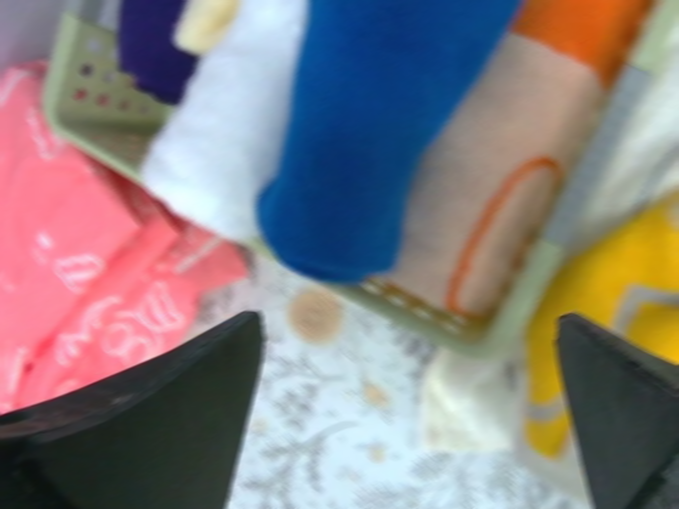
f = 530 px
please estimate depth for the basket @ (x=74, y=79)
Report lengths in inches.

I'd estimate 12.7in.

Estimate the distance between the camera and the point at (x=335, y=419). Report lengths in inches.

Roughly 14.4in.

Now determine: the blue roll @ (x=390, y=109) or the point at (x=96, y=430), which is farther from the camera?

The blue roll @ (x=390, y=109) is the more distant one.

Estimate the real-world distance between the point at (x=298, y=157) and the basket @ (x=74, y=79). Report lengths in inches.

I get 7.5in.

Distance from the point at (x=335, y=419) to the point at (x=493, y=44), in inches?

Just about 10.3in.

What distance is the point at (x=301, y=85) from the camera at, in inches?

Its depth is about 7.9in.

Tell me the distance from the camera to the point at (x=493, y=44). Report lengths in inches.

Depth: 8.2in.

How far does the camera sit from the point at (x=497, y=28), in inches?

I'd say 8.1in.

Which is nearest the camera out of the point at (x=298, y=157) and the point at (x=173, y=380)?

The closer one is the point at (x=173, y=380).

